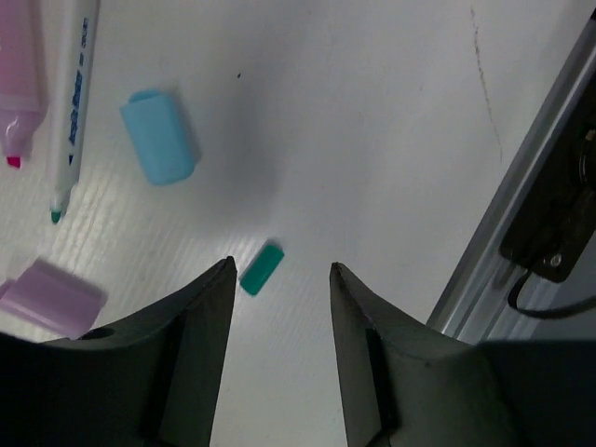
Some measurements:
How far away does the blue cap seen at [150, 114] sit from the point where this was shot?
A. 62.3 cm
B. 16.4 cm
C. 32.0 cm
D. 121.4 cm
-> B. 16.4 cm
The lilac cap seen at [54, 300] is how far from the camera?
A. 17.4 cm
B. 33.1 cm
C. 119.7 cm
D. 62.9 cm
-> A. 17.4 cm
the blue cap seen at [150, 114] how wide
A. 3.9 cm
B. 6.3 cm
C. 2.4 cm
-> C. 2.4 cm
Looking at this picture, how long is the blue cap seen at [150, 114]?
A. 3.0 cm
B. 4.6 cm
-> B. 4.6 cm
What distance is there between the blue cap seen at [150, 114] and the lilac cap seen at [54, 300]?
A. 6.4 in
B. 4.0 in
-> B. 4.0 in
